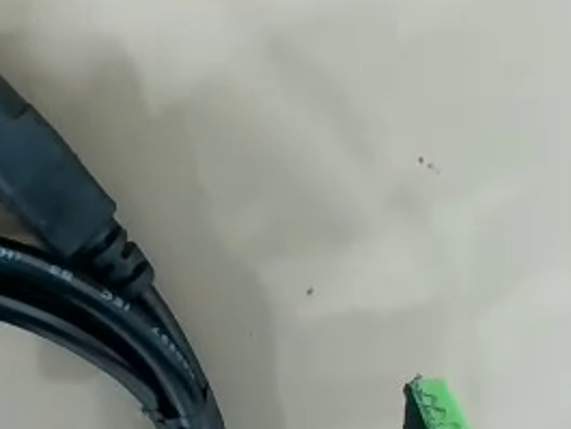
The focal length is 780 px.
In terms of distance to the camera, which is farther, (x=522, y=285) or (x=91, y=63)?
(x=522, y=285)

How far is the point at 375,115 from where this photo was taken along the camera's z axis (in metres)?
0.158

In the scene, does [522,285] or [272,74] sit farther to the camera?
[522,285]

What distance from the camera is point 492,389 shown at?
18.8 centimetres

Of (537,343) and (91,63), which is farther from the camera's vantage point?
(537,343)

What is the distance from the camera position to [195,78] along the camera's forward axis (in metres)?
0.148

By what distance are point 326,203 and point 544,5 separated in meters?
0.064

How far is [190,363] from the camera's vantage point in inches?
6.12

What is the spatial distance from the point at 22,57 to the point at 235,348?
0.251 ft

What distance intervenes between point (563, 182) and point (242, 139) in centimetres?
7.6

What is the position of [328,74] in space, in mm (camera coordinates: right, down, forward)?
(9, -28, 153)

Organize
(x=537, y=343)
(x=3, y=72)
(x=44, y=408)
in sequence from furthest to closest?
1. (x=537, y=343)
2. (x=44, y=408)
3. (x=3, y=72)

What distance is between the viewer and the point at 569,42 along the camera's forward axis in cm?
16.2

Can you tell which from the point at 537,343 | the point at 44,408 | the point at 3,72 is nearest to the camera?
the point at 3,72

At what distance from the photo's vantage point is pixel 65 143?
13.5 centimetres

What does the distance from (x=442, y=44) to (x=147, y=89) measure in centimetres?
6.1

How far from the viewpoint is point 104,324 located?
0.476ft

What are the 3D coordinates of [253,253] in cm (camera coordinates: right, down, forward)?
(-0.7, 0.8, 16.2)

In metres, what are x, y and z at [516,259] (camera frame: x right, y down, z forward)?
(0.054, 0.011, 0.177)

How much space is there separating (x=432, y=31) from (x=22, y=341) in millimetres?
108

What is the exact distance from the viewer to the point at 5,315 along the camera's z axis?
0.141 m

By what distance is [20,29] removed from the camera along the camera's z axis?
0.452ft

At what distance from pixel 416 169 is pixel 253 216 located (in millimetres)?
36
